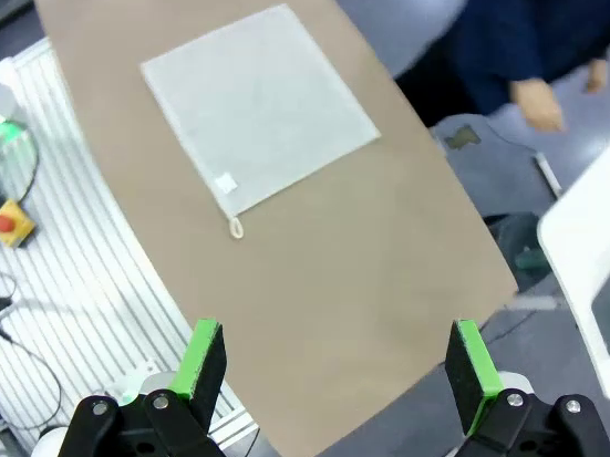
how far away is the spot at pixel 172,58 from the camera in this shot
70.9 centimeters.
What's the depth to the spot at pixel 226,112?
71.4 centimeters from the camera.
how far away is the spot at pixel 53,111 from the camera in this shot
It's roughly 77.5 centimeters from the lens.
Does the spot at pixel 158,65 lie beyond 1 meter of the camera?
Nope.
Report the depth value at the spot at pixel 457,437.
About 163.5 centimeters.
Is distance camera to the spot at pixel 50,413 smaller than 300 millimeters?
Nope.
